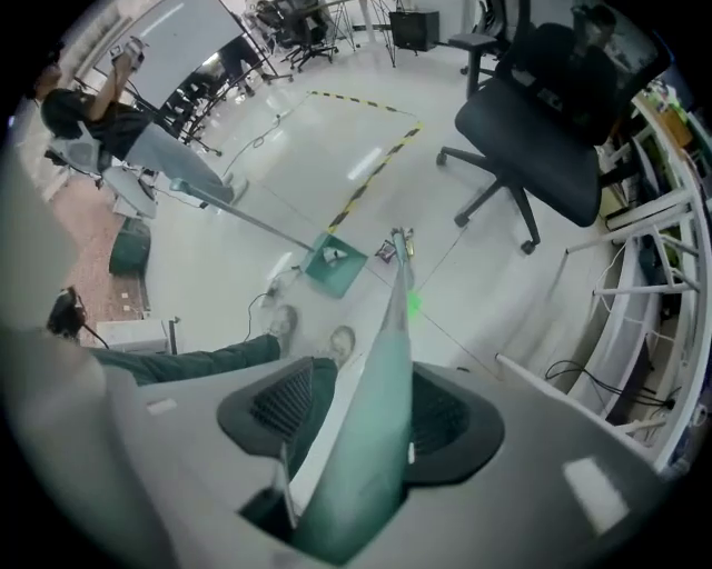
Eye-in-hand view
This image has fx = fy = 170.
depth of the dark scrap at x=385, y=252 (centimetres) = 76
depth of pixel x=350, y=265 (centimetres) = 80
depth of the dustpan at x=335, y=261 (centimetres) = 81
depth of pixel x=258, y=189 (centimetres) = 101
